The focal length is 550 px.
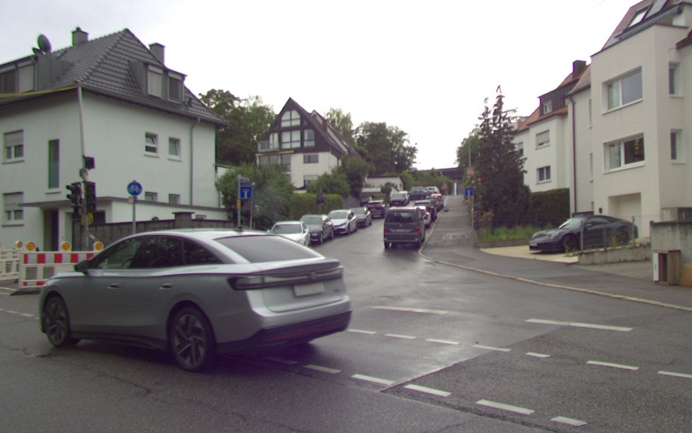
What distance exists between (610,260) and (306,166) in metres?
54.0

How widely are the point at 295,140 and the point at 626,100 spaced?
153ft

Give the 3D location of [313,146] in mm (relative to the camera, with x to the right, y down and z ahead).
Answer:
(-4016, -8516, 69538)

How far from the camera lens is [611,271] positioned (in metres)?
15.8

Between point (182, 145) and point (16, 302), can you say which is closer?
point (16, 302)

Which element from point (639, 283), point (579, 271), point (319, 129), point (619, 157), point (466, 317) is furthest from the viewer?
point (319, 129)

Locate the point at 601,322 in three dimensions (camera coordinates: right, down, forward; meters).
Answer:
(3.79, 1.53, 8.03)

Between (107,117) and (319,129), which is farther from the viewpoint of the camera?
(319,129)

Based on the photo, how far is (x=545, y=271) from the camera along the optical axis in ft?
54.3

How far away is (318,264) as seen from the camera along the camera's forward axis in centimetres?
524

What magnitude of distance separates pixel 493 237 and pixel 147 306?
22.4 meters

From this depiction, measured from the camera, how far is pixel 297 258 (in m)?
5.30

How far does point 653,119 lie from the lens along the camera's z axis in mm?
24418

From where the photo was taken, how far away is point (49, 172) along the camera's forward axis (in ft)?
85.9

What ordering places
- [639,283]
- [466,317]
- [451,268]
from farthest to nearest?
[451,268] → [639,283] → [466,317]

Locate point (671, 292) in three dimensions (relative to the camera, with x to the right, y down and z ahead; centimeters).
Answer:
(656, 149, 1082)

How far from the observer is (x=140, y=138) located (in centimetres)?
2751

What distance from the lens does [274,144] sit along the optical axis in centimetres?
7159

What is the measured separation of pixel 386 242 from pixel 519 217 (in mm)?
8341

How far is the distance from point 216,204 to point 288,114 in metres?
40.8

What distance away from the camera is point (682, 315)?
27.5ft

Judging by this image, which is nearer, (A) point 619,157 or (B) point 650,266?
(B) point 650,266

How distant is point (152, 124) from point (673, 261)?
23.8 meters
